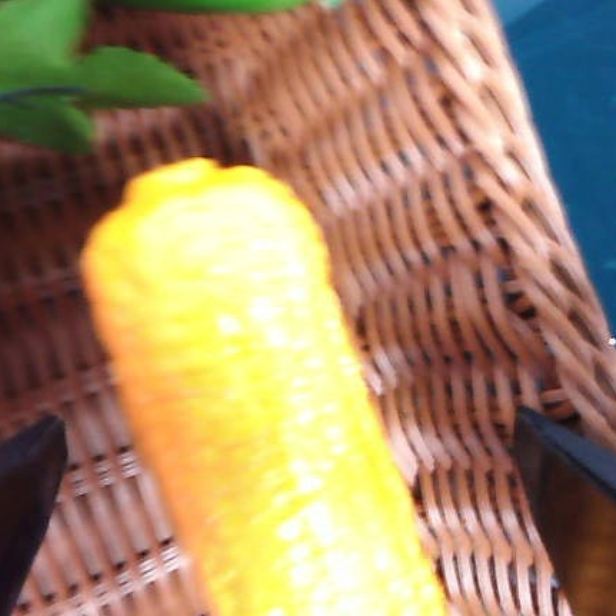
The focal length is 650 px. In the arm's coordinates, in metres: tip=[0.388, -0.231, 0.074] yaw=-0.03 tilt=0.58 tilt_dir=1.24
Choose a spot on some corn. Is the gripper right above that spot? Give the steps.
Corn: pixel (253, 402)
Going straight down, the gripper lands at: (297, 429)
Gap right in the picture ≈ -0.009 m
Gap up in the picture ≈ 0.005 m
Picture right, in the arm's axes = (cos(yaw), sin(yaw)) = (cos(-0.03), sin(-0.03)) = (1.000, -0.030)
Picture up, in the arm's axes = (-sin(yaw), cos(yaw)) = (0.030, 1.000)
Move = gap right × picture right + gap up × picture up = -0.009 × (1.000, -0.030) + 0.005 × (0.030, 1.000) = (-0.009, 0.005) m
Goal = tip + move = (0.388, -0.231) + (-0.009, 0.005) = (0.379, -0.226) m
Length of the move = √((-0.009)² + 0.005²) = 0.010 m
Lined up (within 0.02 m)? 0.010 < 0.02, so yes
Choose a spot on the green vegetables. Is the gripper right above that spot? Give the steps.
Green vegetables: pixel (40, 89)
Going straight down, the gripper lands at: (297, 429)
Gap right in the picture ≈ -0.050 m
Gap up in the picture ≈ 0.066 m
Picture right, in the arm's axes = (cos(yaw), sin(yaw)) = (cos(-0.03), sin(-0.03)) = (1.000, -0.030)
Picture up, in the arm's axes = (-sin(yaw), cos(yaw)) = (0.030, 1.000)
Move = gap right × picture right + gap up × picture up = -0.050 × (1.000, -0.030) + 0.066 × (0.030, 1.000) = (-0.048, 0.068) m
Goal = tip + move = (0.388, -0.231) + (-0.048, 0.068) = (0.340, -0.163) m
Length of the move = √((-0.048)² + 0.068²) = 0.083 m
Lined up (within 0.02 m)? 0.083 ≥ 0.02, so no
